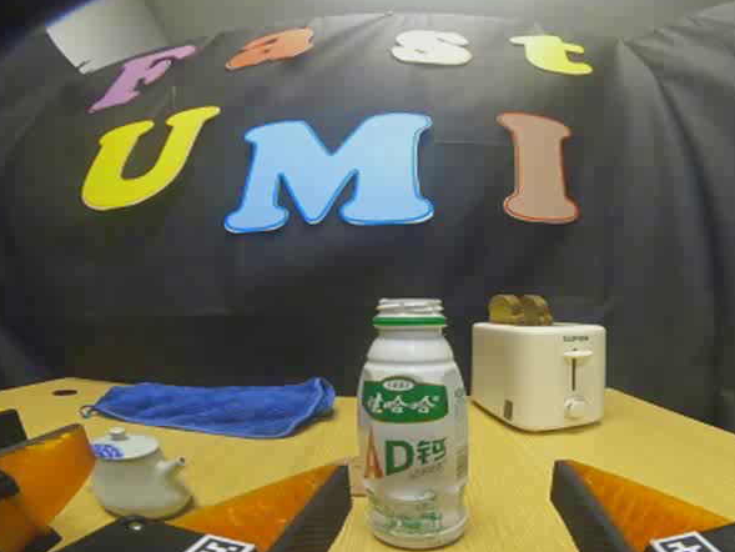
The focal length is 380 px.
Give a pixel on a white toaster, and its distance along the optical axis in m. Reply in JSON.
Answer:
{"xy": [539, 372], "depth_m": 0.375}

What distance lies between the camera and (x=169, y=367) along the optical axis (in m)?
0.605

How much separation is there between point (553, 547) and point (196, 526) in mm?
199

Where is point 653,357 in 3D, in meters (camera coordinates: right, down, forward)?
(0.537, 0.150, 0.545)

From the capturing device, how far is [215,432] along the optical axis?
0.378 metres

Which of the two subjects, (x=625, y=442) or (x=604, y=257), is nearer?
(x=625, y=442)

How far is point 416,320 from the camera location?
192mm

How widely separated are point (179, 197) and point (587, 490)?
724 mm

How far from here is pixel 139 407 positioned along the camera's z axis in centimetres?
39.5

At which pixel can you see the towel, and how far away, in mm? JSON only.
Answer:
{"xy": [212, 404], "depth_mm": 419}

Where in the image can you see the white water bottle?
(412,441)

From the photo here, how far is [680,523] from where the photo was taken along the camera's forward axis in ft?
0.170

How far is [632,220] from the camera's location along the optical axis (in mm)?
587

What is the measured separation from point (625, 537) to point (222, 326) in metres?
0.629

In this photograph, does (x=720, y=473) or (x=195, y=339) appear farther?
(x=195, y=339)

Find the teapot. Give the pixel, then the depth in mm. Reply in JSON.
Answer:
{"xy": [135, 481], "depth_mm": 167}

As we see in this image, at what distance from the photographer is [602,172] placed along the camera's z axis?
0.603m

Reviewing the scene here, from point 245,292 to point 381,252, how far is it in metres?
0.234

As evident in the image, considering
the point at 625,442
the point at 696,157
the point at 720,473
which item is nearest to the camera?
the point at 720,473

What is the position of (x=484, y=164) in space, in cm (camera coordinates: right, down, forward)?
(19.2, -23.0, 61.0)

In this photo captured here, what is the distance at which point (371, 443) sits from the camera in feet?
0.602
